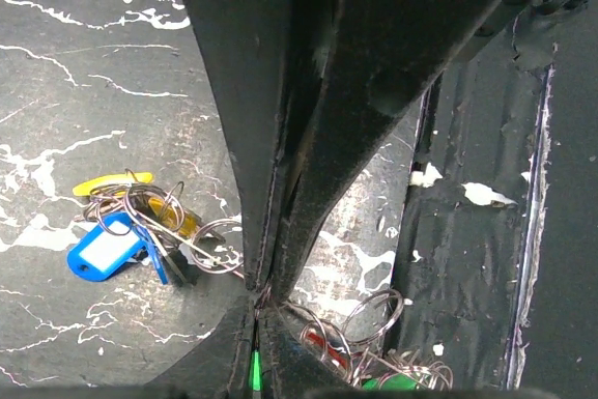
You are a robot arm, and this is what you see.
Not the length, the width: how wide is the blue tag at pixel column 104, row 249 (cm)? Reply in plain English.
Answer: Side to side, the width of the blue tag at pixel column 104, row 249 is about 2 centimeters.
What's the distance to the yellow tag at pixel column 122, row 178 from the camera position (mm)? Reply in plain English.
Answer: Looking through the camera, the yellow tag at pixel column 122, row 178 is about 230 millimeters away.
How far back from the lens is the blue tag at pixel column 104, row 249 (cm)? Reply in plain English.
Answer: The estimated depth of the blue tag at pixel column 104, row 249 from the camera is 22 centimeters.
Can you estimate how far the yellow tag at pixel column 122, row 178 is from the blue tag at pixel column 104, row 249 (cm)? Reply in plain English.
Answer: distance from the blue tag at pixel column 104, row 249 to the yellow tag at pixel column 122, row 178 is roughly 4 centimeters
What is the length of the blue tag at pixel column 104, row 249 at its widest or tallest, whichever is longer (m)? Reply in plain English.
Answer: At full length, the blue tag at pixel column 104, row 249 measures close to 0.04 meters.
